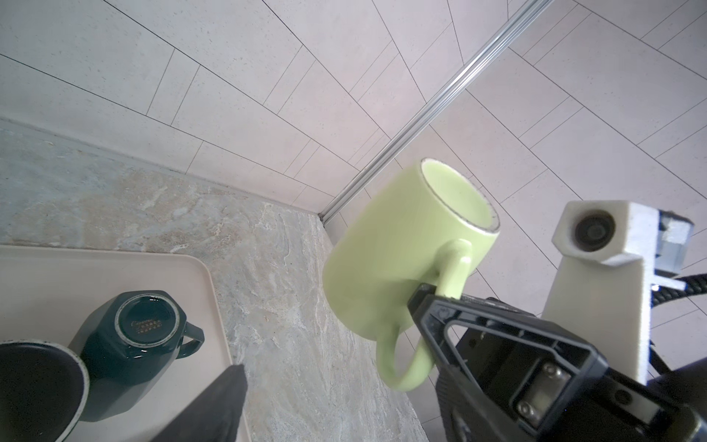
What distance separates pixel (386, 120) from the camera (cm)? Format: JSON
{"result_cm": 68.0}
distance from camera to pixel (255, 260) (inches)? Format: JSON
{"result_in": 19.7}
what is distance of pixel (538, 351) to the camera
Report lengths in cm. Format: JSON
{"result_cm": 12.3}
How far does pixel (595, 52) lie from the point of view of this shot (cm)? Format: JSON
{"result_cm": 53.1}
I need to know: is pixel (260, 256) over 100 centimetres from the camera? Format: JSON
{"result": false}
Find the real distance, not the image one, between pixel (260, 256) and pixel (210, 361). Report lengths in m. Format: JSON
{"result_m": 0.219}
